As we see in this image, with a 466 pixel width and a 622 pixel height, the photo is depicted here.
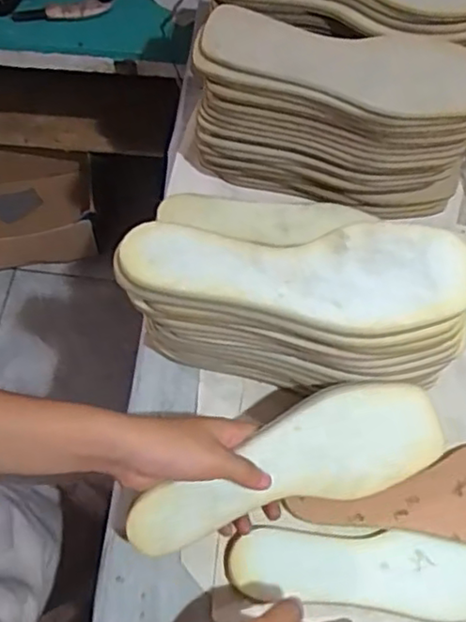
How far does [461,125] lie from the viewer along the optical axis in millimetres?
519

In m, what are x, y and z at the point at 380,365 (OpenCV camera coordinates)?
(0.110, 0.039, 0.481)

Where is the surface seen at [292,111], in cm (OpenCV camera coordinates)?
(5.0, -17.0, 53.4)

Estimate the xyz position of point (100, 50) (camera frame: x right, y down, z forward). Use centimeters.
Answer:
(-19.8, -38.8, 92.5)

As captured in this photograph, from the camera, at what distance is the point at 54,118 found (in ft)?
4.298

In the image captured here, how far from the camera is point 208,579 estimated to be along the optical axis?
0.506 meters

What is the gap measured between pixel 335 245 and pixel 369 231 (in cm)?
2.8

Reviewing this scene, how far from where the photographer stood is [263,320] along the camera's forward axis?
441 mm

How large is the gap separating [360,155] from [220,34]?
0.161m

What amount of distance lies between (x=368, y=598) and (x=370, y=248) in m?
0.270

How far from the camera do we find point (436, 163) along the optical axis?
576 mm

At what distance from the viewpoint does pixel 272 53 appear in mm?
512

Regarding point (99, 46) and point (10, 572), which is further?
point (99, 46)

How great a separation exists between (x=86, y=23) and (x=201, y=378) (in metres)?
0.633

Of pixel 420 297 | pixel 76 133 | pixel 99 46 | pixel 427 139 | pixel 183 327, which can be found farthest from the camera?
pixel 76 133

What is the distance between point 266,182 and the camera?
641mm

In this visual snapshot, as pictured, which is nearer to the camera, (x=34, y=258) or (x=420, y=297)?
(x=420, y=297)

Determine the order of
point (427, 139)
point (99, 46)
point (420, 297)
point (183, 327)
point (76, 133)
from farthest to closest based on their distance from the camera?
point (76, 133)
point (99, 46)
point (427, 139)
point (183, 327)
point (420, 297)

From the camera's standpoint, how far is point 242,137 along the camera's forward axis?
0.576 meters

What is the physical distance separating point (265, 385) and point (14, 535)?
0.266 m

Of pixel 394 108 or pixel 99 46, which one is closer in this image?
pixel 394 108

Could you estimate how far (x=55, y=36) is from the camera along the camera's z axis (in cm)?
92.1

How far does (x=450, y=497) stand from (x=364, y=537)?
0.076 m
